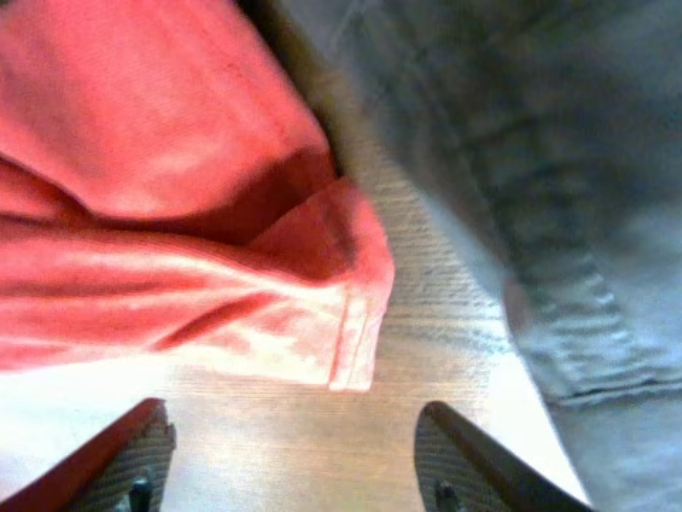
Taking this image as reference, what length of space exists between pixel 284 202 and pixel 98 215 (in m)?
0.061

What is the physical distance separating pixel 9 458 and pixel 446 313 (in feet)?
1.088

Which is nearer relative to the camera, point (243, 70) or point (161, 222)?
point (243, 70)

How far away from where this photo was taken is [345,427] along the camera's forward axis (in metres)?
0.215

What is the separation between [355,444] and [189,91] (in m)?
0.176

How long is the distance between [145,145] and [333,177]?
0.055 meters

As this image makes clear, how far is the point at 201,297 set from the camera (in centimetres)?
14.7

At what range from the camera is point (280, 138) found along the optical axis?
4.87 inches

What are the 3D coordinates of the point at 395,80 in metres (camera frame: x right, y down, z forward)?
(0.006, -0.020, 0.054)

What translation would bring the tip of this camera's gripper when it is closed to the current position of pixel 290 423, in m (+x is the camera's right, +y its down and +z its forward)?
(-0.014, 0.046, 0.126)

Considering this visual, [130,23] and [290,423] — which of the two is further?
[290,423]

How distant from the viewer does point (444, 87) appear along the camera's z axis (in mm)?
51

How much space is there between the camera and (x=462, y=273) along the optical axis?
0.500 ft

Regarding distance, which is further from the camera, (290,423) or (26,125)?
(290,423)

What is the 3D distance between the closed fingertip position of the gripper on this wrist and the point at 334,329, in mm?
62

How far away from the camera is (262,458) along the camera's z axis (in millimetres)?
245

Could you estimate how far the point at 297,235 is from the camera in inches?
5.39

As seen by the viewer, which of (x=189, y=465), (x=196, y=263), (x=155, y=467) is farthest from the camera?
(x=189, y=465)

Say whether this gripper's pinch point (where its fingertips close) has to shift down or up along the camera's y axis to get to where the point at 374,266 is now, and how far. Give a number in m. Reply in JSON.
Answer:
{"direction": "up", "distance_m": 0.031}

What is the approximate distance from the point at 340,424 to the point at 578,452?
149mm

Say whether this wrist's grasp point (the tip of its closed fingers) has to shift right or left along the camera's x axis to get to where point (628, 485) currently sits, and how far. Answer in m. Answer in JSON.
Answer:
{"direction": "right", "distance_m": 0.056}

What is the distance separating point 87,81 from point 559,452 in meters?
0.224

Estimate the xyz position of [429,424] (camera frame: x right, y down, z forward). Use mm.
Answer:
(17, 32, 89)

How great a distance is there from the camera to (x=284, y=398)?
0.682 feet

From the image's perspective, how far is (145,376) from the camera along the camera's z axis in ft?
0.697

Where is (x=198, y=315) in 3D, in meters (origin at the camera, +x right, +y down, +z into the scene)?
(-0.049, 0.020, 0.154)

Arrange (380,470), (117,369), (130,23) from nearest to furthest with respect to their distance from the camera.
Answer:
(130,23) → (117,369) → (380,470)
